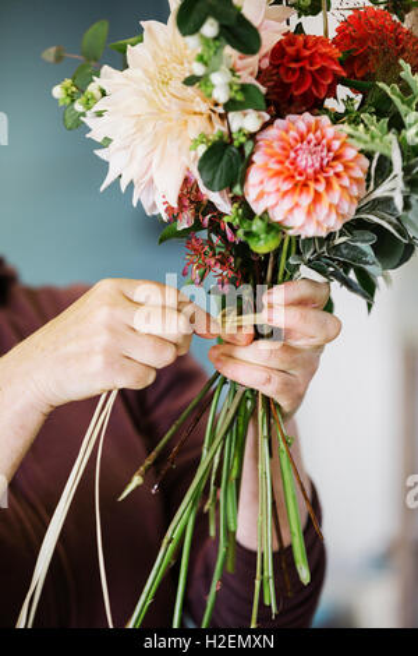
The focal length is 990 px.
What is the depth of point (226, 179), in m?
0.702
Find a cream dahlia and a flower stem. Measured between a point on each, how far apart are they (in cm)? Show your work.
Cream dahlia: at (152, 119), depth ≈ 72.3 cm
Flower stem: at (181, 517), depth ≈ 79.8 cm
Gap in the image plane ≈ 30.4 cm
Depth gap = 79.8 - 72.3 = 7.5 cm
Distance = sqrt(gap in the image plane^2 + depth gap^2) = sqrt(30.4^2 + 7.5^2) = 31.3 cm
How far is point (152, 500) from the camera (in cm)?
107.9
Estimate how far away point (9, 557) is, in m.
0.980
